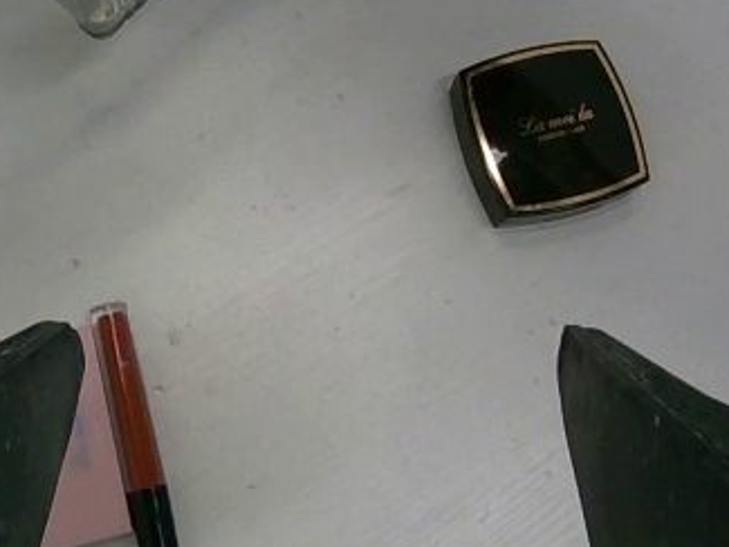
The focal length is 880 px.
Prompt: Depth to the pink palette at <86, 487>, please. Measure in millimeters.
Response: 300 mm

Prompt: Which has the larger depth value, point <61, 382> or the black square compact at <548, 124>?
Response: the black square compact at <548, 124>

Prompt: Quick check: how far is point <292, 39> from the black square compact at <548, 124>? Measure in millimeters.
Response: 107 mm

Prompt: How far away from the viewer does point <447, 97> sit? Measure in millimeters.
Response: 357 mm

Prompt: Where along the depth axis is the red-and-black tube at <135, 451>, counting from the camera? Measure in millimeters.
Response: 303 mm

